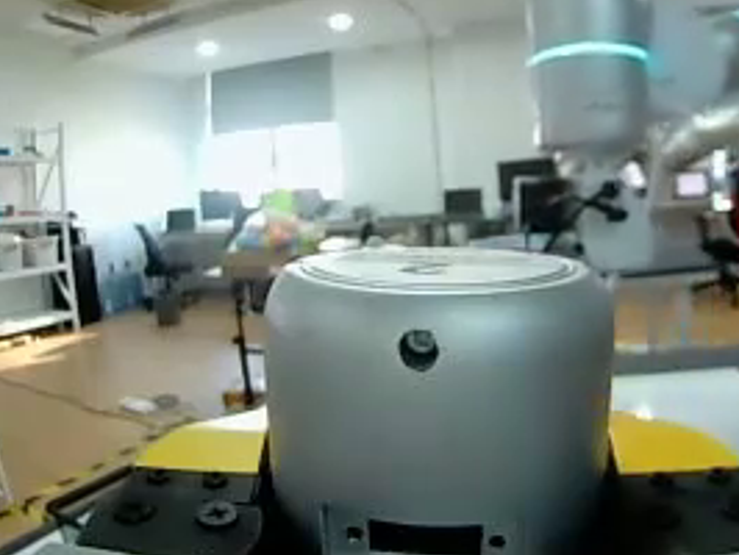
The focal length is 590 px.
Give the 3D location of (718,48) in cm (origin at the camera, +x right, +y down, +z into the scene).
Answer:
(33.1, -20.9, 45.8)

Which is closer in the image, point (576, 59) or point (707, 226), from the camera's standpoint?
point (576, 59)

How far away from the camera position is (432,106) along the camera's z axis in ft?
16.722

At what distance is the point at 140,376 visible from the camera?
11.197 ft

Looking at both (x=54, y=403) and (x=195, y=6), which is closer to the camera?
(x=54, y=403)

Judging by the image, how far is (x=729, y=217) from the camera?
3585 millimetres

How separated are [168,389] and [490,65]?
12.389 ft

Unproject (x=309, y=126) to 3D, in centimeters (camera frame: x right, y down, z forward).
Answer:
(-58.1, -141.2, 542.6)

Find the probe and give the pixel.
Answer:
[437,437]

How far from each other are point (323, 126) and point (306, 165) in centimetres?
40.1

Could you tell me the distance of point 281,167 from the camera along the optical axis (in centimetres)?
556.5

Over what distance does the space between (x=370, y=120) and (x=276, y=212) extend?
2995mm

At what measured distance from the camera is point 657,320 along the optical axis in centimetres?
280.7

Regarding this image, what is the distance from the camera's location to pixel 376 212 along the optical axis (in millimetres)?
5395

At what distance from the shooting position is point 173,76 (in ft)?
19.185

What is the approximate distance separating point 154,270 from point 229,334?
1492 mm

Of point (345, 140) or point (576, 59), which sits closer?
point (576, 59)

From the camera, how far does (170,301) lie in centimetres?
507.2
